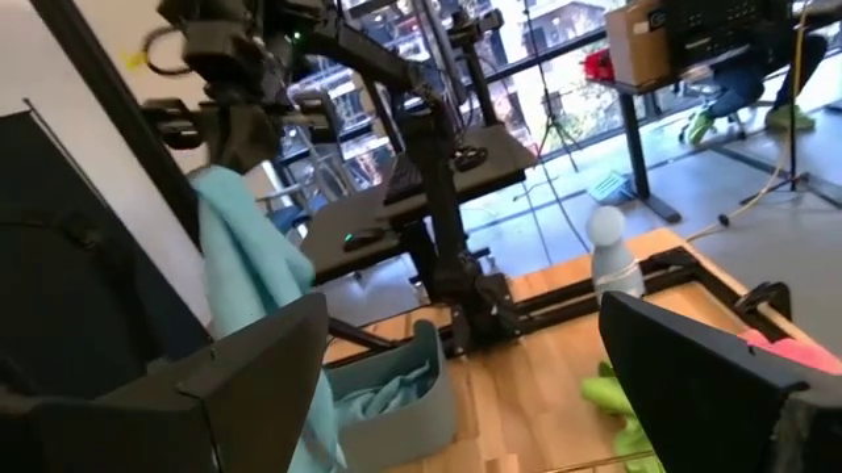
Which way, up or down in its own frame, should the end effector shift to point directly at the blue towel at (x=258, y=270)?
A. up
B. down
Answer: B
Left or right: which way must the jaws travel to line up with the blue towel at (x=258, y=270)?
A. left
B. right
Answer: A
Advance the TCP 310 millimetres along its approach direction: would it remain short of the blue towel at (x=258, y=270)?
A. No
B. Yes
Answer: A
